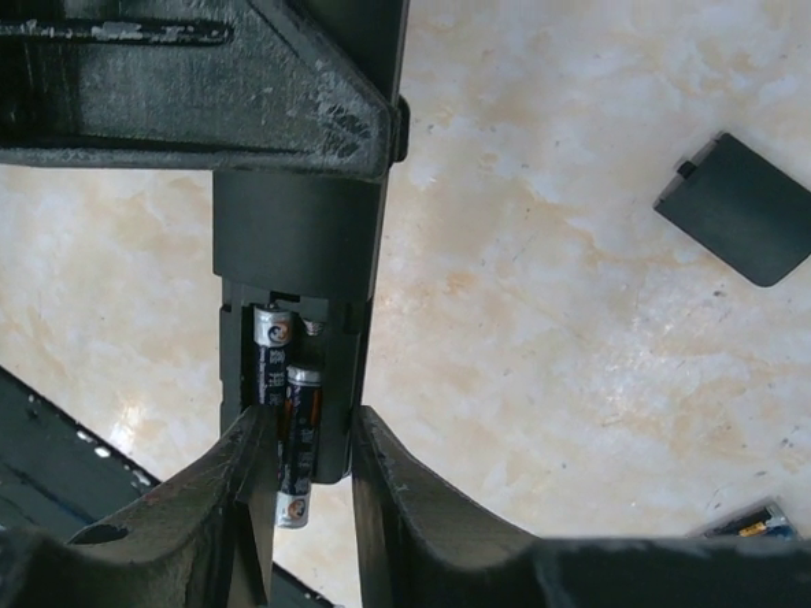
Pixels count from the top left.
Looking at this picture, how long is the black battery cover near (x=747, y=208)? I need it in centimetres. It's about 6.2 centimetres long.
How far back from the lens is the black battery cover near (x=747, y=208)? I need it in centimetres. The black battery cover near (x=747, y=208) sits about 23.7 centimetres away.
